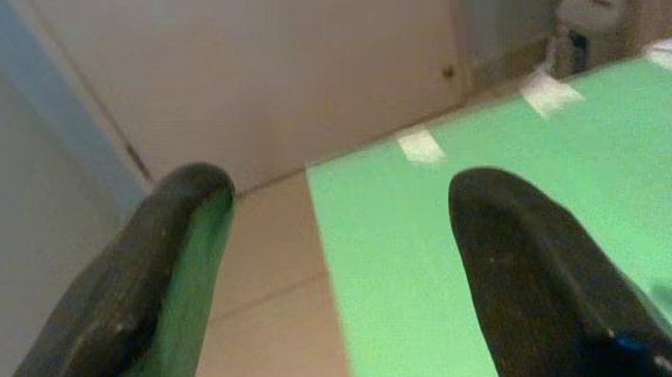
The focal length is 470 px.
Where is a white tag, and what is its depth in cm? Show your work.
Location: (419, 147)
Endpoints: (407, 156), (433, 138)
Span in pixels = sqrt((433 - 407)^2 + (156 - 138)^2) = 32 px
Actual span: about 3.4 cm
Distance = focal length * actual span / span in pixels = 470 * 3.4 / 32 = 49.9 cm
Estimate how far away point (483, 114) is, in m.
0.49
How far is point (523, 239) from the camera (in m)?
0.07
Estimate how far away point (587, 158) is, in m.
0.40
